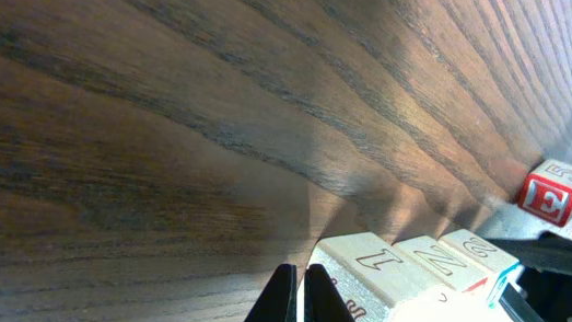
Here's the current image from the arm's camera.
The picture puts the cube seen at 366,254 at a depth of 0.113 m.
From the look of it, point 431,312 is 0.112 m from the camera.
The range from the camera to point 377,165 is 0.117 m.
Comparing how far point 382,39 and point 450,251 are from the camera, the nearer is point 382,39.
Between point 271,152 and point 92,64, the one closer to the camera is point 92,64.
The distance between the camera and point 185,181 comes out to 0.075 m.
